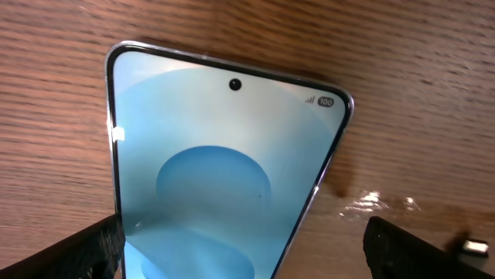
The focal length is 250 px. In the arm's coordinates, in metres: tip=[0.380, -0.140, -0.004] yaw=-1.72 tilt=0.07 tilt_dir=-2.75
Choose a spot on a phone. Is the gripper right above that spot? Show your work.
Phone: pixel (226, 128)
Spot straight below the gripper: (245, 221)
Offset right in the image ≈ -0.006 m
Offset up in the image ≈ 0.041 m
Image right, in the arm's axes = (cos(yaw), sin(yaw)) = (cos(-1.72), sin(-1.72)) = (-0.149, -0.989)
Image up, in the arm's axes = (-sin(yaw), cos(yaw)) = (0.989, -0.149)
Move = offset right × image right + offset up × image up = -0.006 × (-0.149, -0.989) + 0.041 × (0.989, -0.149) = (0.041, 0.000) m
New position = tip + move = (0.380, -0.140) + (0.041, 0.000) = (0.421, -0.140) m
Distance to move = √(0.041² + 0.000²) = 0.041 m
Lined up (within 0.02 m)? 0.041 ≥ 0.02, so no
